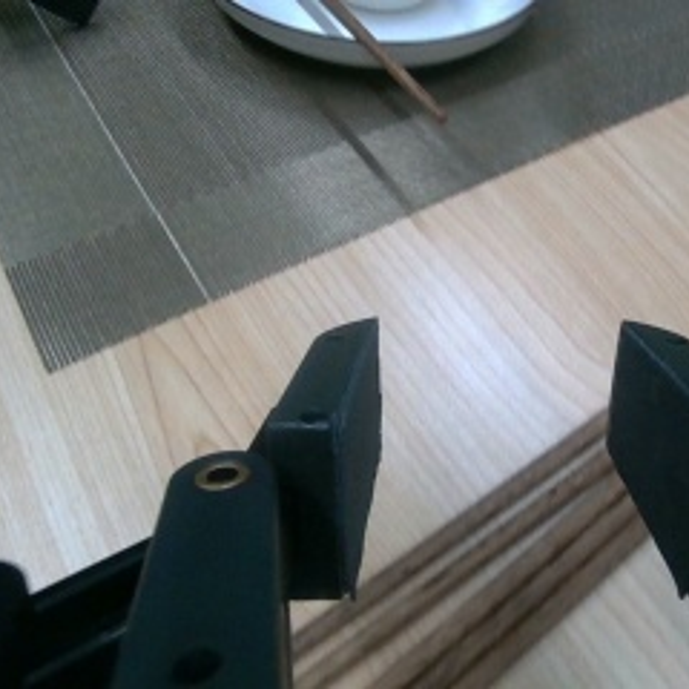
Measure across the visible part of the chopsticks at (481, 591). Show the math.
Actual span: about 4.0 cm
Opposite edges: (438, 532), (525, 653)
Apparent span = sqrt((525 - 438)^2 + (653 - 532)^2) = 149 px
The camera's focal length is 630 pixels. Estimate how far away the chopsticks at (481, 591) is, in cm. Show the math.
Depth = focal length * actual span / apparent span = 630 * 4.0 / 149 = 16.9 cm
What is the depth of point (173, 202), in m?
0.246
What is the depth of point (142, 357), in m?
0.209
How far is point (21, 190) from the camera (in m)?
0.242
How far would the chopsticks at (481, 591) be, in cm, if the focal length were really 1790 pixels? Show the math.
Depth = focal length * actual span / apparent span = 1790 * 4.0 / 149 = 48.1 cm
